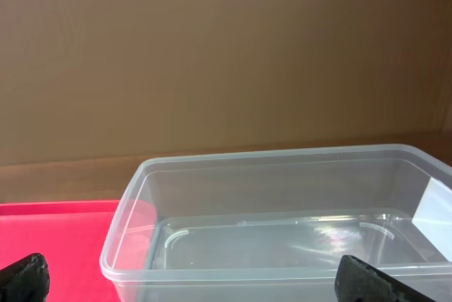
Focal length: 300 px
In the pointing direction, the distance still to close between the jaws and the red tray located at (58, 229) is 26.7 centimetres.
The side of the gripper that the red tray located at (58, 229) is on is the left.
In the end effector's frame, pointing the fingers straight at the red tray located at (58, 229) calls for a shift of 19.0 centimetres left and 19.4 centimetres down.
